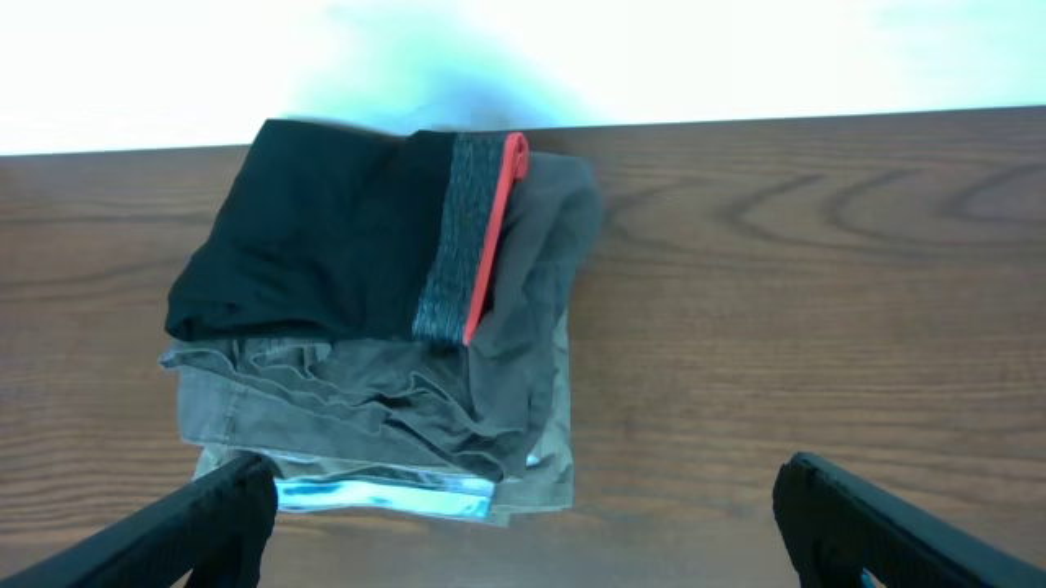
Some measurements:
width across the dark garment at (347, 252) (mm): 203
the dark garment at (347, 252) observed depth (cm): 38.8
